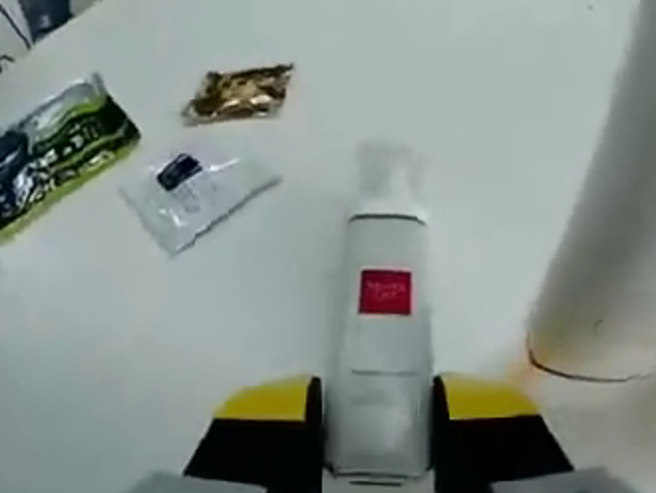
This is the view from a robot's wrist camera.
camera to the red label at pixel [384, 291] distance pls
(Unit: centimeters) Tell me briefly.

The camera is 12.0cm from the red label at pixel [384, 291].

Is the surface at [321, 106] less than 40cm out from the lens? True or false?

True.

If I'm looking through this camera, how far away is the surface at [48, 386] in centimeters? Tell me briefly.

Looks like 13.8cm.

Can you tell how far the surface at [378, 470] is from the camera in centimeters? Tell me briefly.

About 9.0cm from the camera.

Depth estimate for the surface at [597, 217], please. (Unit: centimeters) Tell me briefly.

Somewhere near 6.4cm.

